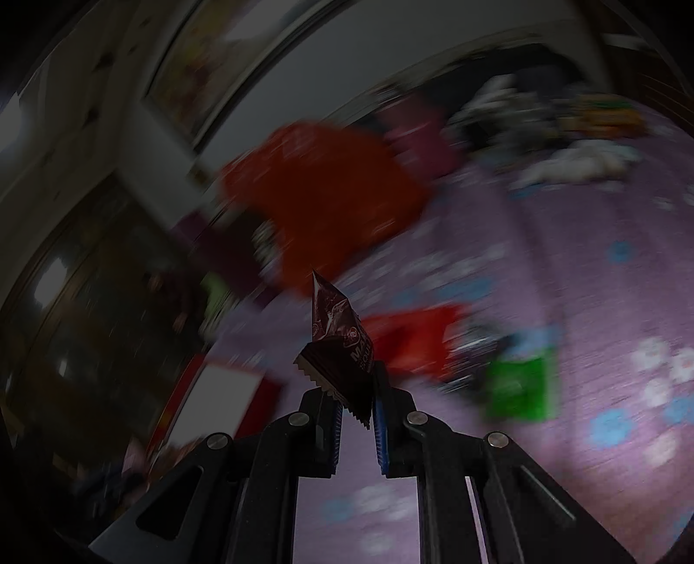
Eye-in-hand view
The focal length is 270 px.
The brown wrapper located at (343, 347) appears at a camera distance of 0.099 meters.
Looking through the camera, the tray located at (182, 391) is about 0.390 meters away.
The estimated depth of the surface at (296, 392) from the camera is 0.258 meters.
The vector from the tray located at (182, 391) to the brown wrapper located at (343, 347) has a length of 0.447 meters.
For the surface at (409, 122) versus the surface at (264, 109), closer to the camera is the surface at (409, 122).
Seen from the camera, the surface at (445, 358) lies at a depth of 0.169 meters.
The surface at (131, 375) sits 2.095 meters from the camera.
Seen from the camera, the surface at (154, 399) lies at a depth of 2.235 meters.
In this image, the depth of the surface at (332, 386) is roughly 0.091 meters.
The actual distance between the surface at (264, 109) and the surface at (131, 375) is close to 2.913 meters.
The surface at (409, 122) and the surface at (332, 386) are 0.387 meters apart.
